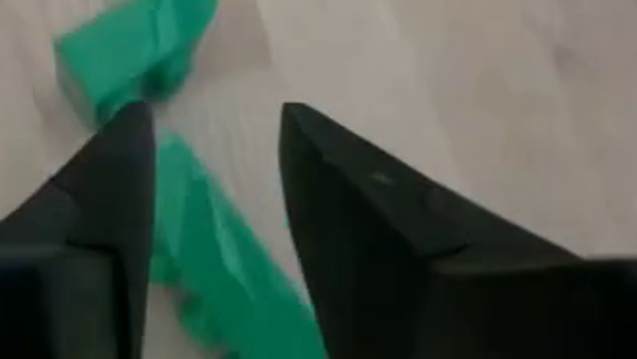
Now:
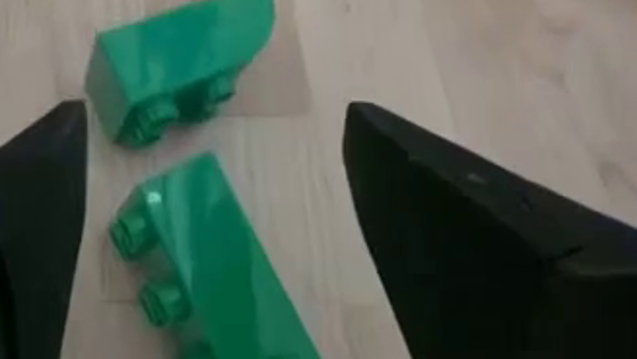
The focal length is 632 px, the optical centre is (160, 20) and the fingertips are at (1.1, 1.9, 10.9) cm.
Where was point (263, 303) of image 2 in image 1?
[241, 258]
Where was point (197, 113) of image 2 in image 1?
[159, 92]
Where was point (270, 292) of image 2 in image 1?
[248, 247]
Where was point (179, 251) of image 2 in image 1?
[166, 223]
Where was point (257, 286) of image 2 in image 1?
[234, 244]
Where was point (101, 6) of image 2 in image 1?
[60, 0]
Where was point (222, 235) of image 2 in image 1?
[198, 207]
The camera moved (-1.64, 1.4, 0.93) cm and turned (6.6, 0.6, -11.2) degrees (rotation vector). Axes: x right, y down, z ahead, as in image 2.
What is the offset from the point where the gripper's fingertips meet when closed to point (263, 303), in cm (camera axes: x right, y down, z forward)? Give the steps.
Match in image 1: (241, 258)
Lens distortion: small
With the camera's turn undone = (241, 258) rotated by (-6.6, -0.6, 11.2) degrees = (181, 356)
Shift in x = 181 - 263 = -82 px
Pixels from centre = 181 - 160 = 21 px
Depth = (focal length * move right - pixels from centre * move ahead) / shift = (632 * (-1.64) - 21 * 0.93) / (-82) = (-1036.48 - 19.53) / (-82) = -1056.01 / (-82) = 12.9 cm
Right of the camera = (x - centre x) * depth / focal length = (263 - 160) * 12.9 / 632 = 2.1 cm
Down from the camera = (y - centre y) * depth / focal length = (303 - 20) * 12.9 / 632 = 5.8 cm
Offset = (right, down, depth) - fingertips = (2.1, 5.8, 12.9) - (1.1, 1.9, 10.9) = (1.0, 3.9, 2.0) cm
Between the fingers? no
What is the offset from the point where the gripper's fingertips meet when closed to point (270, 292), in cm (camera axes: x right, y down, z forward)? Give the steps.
Match in image 1: (248, 247)
Lens distortion: small
With the camera's turn undone = (248, 247) rotated by (-6.6, -0.6, 11.2) degrees = (190, 345)
Shift in x = 190 - 270 = -80 px
Pixels from centre = 190 - 160 = 30 px
Depth = (focal length * move right - pixels from centre * move ahead) / shift = (632 * (-1.64) - 30 * 0.93) / (-80) = (-1036.48 - 27.9) / (-80) = -1064.38 / (-80) = 13.3 cm
Right of the camera = (x - centre x) * depth / focal length = (270 - 160) * 13.3 / 632 = 2.3 cm
Down from the camera = (y - centre y) * depth / focal length = (292 - 20) * 13.3 / 632 = 5.7 cm
Offset = (right, down, depth) - fingertips = (2.3, 5.7, 13.3) - (1.1, 1.9, 10.9) = (1.2, 3.8, 2.4) cm
Between the fingers? no
